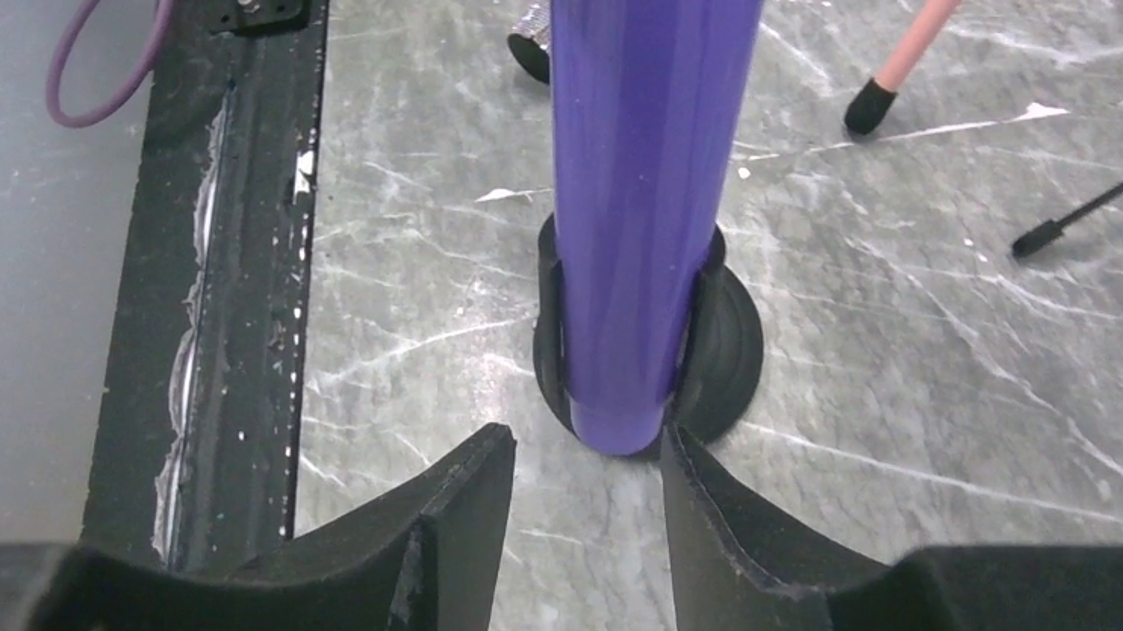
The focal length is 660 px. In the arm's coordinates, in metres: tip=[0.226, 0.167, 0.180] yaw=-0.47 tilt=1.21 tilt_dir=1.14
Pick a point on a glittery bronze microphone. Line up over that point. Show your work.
Glittery bronze microphone: pixel (530, 59)
Going straight down, the gripper lands at: (642, 518)
Offset right in the image ≈ -0.059 m
Offset up in the image ≈ 0.265 m
Image right, in the arm's axes = (cos(yaw), sin(yaw)) = (cos(-0.47), sin(-0.47)) = (0.892, -0.453)
Image up, in the arm's axes = (-sin(yaw), cos(yaw)) = (0.453, 0.892)
Move = offset right × image right + offset up × image up = -0.059 × (0.892, -0.453) + 0.265 × (0.453, 0.892) = (0.067, 0.263) m
Target = tip + move = (0.226, 0.167) + (0.067, 0.263) = (0.293, 0.430) m
Distance to move = √(0.067² + 0.263²) = 0.271 m
Lined up before the move (within 0.02 m)? 0.271 ≥ 0.02, so no
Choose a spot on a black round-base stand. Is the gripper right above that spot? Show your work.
Black round-base stand: pixel (725, 356)
Going straight down, the gripper lands at: (642, 518)
Offset right in the image ≈ 0.043 m
Offset up in the image ≈ 0.075 m
Image right, in the arm's axes = (cos(yaw), sin(yaw)) = (cos(-0.47), sin(-0.47)) = (0.892, -0.453)
Image up, in the arm's axes = (-sin(yaw), cos(yaw)) = (0.453, 0.892)
Move = offset right × image right + offset up × image up = 0.043 × (0.892, -0.453) + 0.075 × (0.453, 0.892) = (0.072, 0.047) m
Target = tip + move = (0.226, 0.167) + (0.072, 0.047) = (0.298, 0.214) m
Distance to move = √(0.072² + 0.047²) = 0.086 m
Lined up (within 0.02 m)? 0.086 ≥ 0.02, so no
